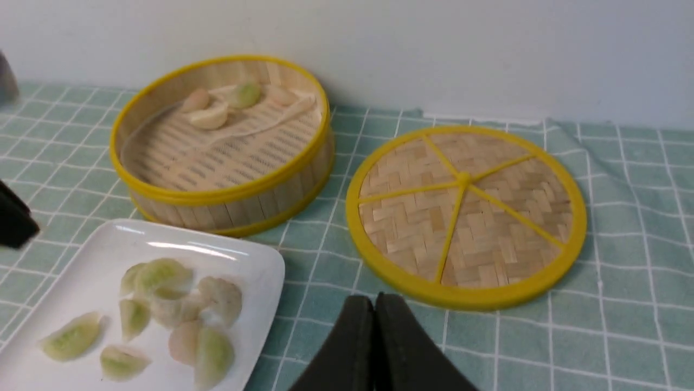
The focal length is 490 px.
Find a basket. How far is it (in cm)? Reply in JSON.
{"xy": [244, 196], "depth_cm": 51.8}
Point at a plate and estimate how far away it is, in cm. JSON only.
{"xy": [126, 242], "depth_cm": 55.3}
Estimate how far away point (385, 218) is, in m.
0.532
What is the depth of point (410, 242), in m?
0.506
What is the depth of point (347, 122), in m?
0.683
